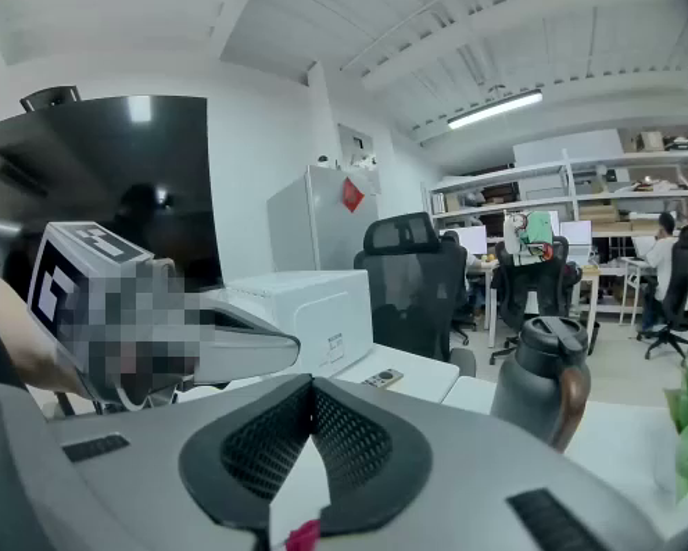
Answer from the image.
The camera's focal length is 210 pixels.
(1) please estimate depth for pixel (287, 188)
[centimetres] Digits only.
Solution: 110.7
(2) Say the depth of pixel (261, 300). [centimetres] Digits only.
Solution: 43.1
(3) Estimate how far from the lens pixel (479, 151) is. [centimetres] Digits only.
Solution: 285.3
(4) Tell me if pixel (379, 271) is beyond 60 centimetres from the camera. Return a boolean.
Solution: True
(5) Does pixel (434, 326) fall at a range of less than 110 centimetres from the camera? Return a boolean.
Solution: True
